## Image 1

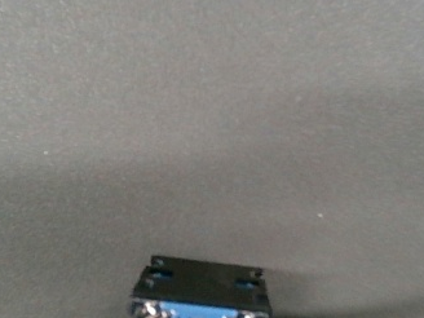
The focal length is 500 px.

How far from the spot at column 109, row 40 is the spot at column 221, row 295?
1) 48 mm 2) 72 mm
2) 72 mm
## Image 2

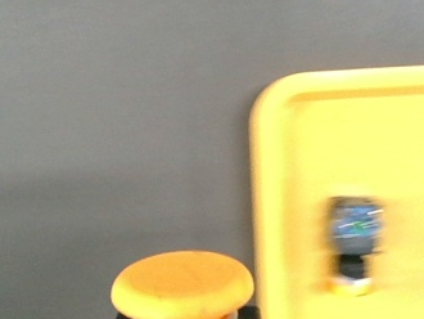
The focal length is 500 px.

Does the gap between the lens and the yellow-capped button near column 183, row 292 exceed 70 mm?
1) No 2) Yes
2) Yes
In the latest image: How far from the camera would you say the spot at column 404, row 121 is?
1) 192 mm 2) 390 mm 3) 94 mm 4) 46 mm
2) 390 mm
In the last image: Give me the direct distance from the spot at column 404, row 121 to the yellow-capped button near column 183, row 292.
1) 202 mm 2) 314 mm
2) 314 mm
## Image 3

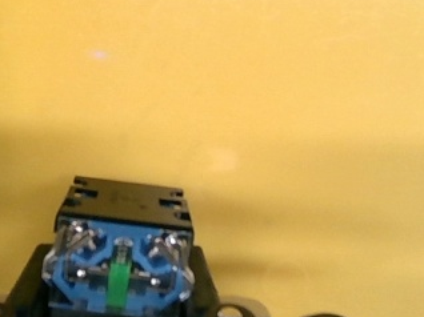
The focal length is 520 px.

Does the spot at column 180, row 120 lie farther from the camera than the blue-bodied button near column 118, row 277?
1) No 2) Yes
2) Yes
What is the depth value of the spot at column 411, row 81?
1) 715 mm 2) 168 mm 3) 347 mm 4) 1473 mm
2) 168 mm
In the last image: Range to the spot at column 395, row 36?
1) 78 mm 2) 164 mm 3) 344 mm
2) 164 mm
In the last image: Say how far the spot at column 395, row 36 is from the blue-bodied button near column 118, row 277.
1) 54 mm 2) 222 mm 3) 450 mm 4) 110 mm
4) 110 mm
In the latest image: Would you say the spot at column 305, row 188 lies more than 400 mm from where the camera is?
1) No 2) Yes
1) No
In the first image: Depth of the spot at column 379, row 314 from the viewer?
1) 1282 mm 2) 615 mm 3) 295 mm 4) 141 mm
4) 141 mm
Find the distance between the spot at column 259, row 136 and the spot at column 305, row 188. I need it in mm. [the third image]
23 mm
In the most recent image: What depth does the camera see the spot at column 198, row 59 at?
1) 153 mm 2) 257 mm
1) 153 mm
